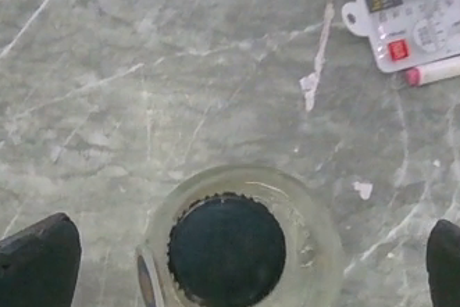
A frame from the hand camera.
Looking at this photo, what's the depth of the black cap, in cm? 14.0
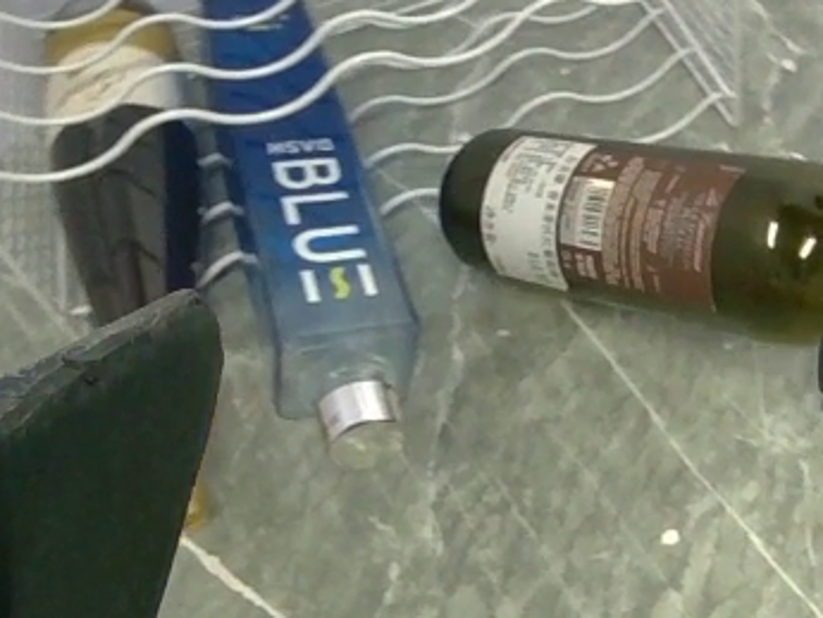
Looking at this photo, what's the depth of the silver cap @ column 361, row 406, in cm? 41.2
